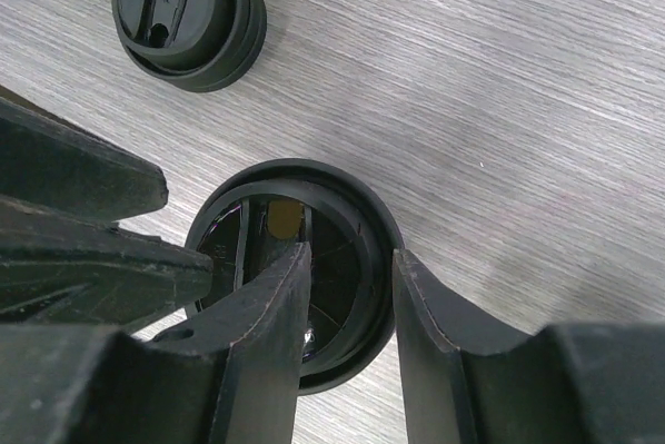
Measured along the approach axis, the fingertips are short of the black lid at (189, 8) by 16.6 centimetres.
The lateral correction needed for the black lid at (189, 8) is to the left.
